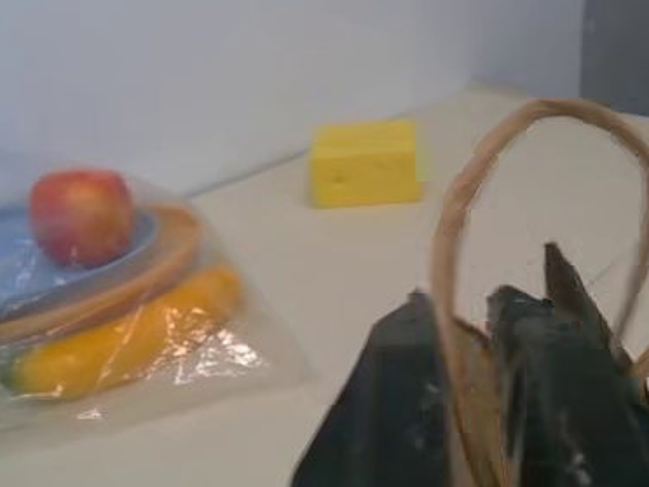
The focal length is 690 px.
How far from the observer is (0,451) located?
1.351 feet

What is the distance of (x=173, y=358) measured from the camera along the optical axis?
44.3cm

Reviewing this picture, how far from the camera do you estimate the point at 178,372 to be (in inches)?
17.23

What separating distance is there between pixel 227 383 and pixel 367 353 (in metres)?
0.37

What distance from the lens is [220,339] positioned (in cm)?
45.6

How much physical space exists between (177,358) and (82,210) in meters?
0.16

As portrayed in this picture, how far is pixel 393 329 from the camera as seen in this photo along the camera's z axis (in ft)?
0.27

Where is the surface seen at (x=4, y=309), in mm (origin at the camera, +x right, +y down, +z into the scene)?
(-196, 41, 457)

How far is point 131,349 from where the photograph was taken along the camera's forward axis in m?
0.45

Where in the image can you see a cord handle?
(447,248)

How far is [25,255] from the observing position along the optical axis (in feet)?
1.64

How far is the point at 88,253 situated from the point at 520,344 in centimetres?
49.1

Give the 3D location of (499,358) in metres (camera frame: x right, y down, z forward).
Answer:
(0.021, 0.014, 0.082)

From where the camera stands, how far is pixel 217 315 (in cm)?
49.0

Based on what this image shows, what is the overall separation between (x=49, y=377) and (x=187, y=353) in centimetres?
8.0
